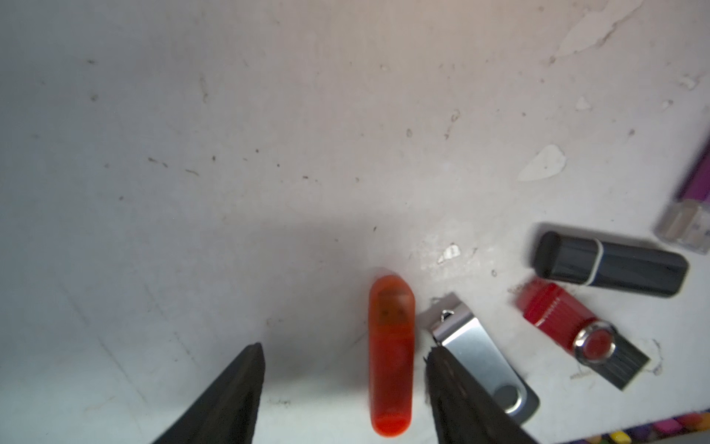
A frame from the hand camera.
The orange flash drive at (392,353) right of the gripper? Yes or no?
yes
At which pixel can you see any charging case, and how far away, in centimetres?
I can't find the charging case in this picture.
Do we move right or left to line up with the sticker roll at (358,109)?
I can't find the sticker roll in this picture.
